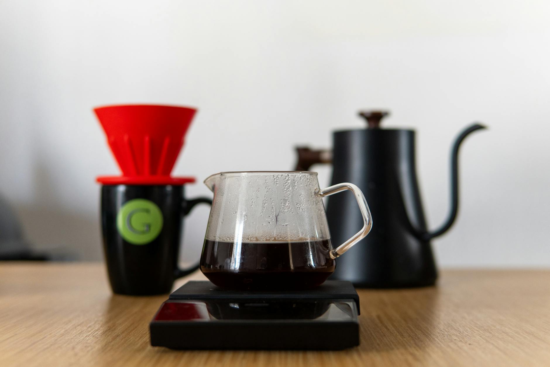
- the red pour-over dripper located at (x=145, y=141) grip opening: 11 cm
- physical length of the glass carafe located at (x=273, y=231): 12 cm
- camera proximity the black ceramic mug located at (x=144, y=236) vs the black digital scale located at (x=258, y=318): the black digital scale
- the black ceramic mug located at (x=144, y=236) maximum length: 10 cm
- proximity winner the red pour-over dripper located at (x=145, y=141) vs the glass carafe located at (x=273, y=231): the glass carafe
